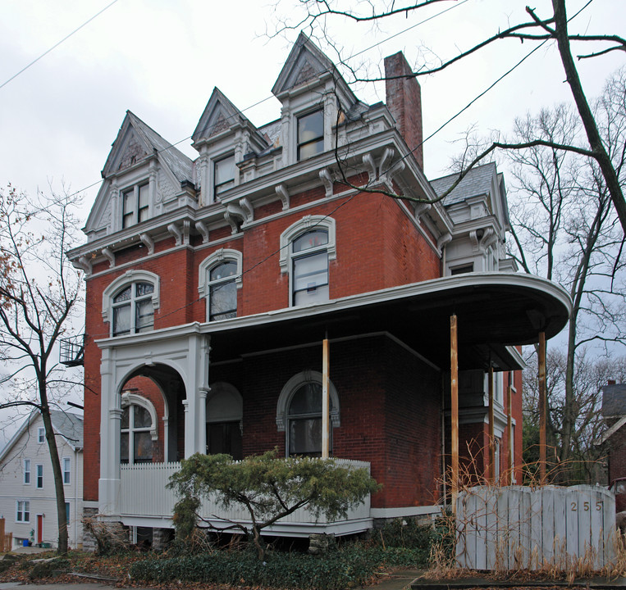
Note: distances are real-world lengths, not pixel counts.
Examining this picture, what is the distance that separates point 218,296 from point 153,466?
5.78 m

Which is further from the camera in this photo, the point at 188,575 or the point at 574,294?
the point at 574,294

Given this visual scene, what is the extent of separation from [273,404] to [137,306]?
684cm

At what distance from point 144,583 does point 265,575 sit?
2.49 meters

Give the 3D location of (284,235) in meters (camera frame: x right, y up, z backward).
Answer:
(-0.72, 1.49, -15.29)

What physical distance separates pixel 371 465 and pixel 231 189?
8.06 m

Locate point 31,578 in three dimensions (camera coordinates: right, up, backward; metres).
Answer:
(-5.61, -5.67, -12.18)

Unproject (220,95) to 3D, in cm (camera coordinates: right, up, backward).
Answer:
(-286, 617, -1886)

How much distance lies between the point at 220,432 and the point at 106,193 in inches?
383

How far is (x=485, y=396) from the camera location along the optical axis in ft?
54.7

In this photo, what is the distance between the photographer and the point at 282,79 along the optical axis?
54.2 feet

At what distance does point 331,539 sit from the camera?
1041 centimetres

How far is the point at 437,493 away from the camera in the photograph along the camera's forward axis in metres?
14.8

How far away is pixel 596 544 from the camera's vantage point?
268 inches

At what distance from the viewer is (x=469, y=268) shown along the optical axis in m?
18.0

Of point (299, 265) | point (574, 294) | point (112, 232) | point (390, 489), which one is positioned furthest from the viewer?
point (574, 294)

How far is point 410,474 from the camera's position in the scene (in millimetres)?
13562

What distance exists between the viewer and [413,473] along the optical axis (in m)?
13.7

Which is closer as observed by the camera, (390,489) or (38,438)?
(390,489)

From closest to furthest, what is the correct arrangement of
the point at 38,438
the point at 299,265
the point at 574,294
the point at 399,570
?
1. the point at 399,570
2. the point at 299,265
3. the point at 574,294
4. the point at 38,438

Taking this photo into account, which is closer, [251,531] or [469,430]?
[251,531]

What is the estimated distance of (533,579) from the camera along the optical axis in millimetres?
6695

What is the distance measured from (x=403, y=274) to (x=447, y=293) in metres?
4.61
